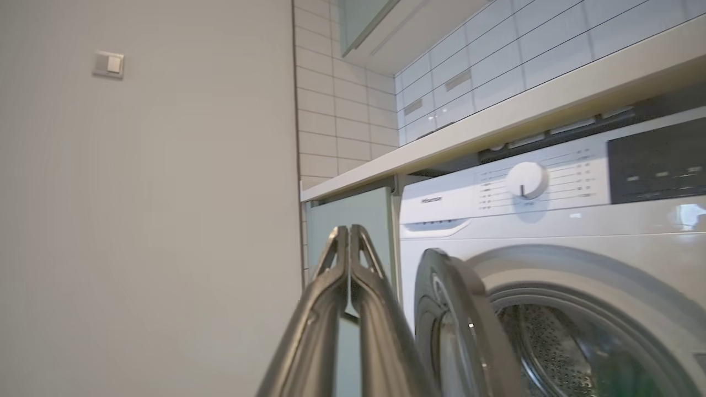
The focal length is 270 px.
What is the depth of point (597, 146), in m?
0.32
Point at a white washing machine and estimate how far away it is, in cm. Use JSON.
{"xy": [562, 226], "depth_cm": 33.9}
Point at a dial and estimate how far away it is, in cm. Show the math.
Position in the image: (528, 175)
Edge pixels: (509, 171), (545, 189)
Size in the image = sqrt((545 - 509)^2 + (189 - 171)^2) = 40 px
Physical size: about 5.7 cm
Distance = focal length * physical size / size in the image = 270 * 5.7 / 40 = 38.5 cm
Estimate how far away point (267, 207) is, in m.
1.10
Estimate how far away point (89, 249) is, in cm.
81.7
